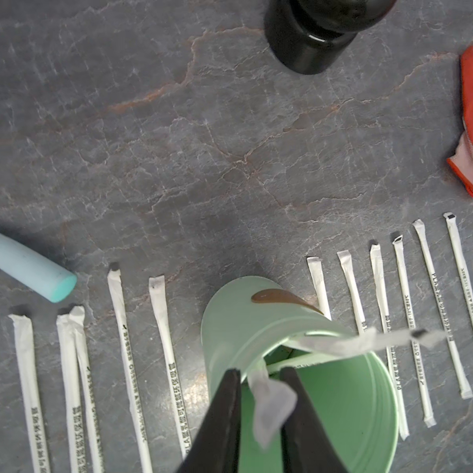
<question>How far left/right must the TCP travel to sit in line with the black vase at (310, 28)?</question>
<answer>5.1 centimetres right</answer>
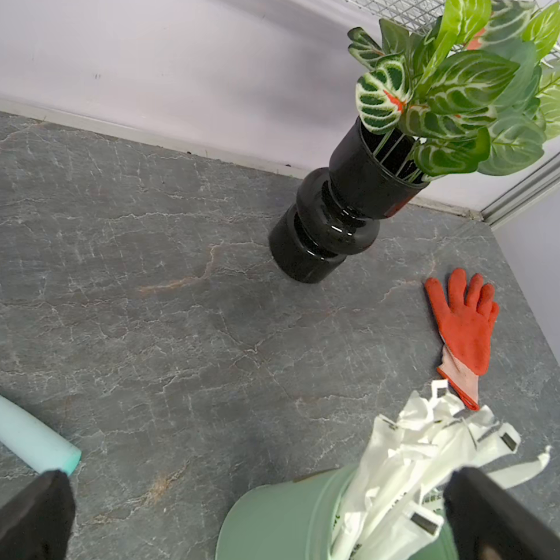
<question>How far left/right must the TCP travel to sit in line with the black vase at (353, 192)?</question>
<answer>9.6 centimetres right</answer>
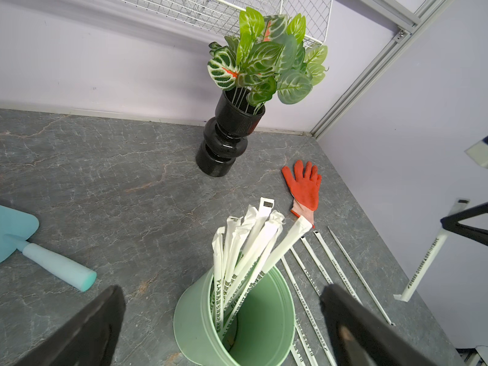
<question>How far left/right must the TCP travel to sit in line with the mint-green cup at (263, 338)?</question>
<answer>5.4 centimetres right</answer>
